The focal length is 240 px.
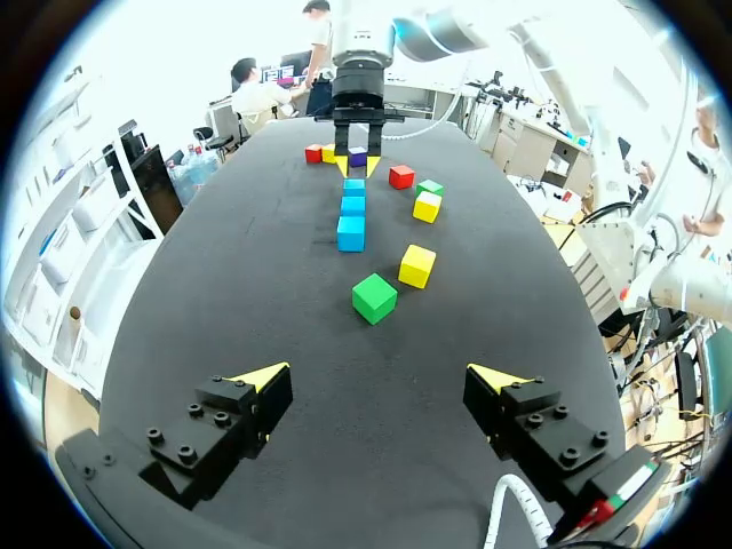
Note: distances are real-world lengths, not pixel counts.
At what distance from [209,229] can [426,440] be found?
0.397 meters

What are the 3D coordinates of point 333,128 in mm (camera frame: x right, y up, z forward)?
(-128, 441, 595)

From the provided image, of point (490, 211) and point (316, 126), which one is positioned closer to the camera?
point (490, 211)

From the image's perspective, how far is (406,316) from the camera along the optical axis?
23.9 cm

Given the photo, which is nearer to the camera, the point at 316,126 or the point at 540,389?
the point at 540,389

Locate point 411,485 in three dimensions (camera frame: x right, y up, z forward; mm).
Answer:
(27, -165, 139)

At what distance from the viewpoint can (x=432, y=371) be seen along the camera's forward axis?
0.671ft

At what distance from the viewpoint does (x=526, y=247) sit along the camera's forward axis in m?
0.320

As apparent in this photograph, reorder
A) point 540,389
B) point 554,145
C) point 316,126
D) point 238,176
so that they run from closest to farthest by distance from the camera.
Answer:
point 540,389 → point 238,176 → point 316,126 → point 554,145

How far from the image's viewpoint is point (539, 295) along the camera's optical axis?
0.264m

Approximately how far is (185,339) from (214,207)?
25.3 cm

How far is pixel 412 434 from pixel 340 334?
113 millimetres

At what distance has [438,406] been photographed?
184mm

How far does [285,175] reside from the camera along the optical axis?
408 mm

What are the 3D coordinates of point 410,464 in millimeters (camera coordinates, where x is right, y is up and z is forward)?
(27, -149, 151)

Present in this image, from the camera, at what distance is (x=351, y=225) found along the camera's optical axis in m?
0.274

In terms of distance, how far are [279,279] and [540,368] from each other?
306 mm

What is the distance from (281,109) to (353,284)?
7.217ft

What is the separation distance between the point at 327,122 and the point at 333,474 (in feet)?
2.714

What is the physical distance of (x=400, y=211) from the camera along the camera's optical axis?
0.348m

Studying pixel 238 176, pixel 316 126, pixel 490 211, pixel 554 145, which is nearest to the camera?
pixel 490 211

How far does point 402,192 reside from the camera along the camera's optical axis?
381 mm

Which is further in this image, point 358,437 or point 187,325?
point 187,325
